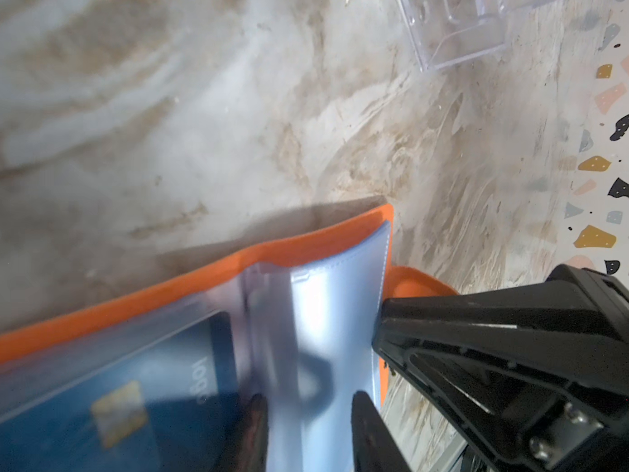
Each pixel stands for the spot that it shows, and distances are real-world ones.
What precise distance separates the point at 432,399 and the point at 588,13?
466mm

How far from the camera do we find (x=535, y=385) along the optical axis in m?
0.113

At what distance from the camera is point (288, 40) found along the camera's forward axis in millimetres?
86

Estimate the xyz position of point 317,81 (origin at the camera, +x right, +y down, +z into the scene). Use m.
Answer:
(0.001, -0.045, 0.096)

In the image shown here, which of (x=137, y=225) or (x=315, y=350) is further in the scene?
(x=315, y=350)

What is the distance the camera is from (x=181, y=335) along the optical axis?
7.0 cm

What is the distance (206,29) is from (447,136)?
135 mm

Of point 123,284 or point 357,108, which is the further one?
point 357,108

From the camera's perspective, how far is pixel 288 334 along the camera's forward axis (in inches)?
3.61

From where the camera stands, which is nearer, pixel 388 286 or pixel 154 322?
pixel 154 322

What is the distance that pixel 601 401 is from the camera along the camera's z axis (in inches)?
3.76

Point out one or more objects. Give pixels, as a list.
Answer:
- blue credit card (69,419)
- clear acrylic rack (459,24)

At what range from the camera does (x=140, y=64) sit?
2.46 inches

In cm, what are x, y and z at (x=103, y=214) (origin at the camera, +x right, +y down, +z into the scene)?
(-4.4, -0.4, 6.3)

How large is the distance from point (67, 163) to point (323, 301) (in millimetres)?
72

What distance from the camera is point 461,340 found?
0.113 metres

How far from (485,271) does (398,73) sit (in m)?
0.196

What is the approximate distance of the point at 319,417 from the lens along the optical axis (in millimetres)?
110
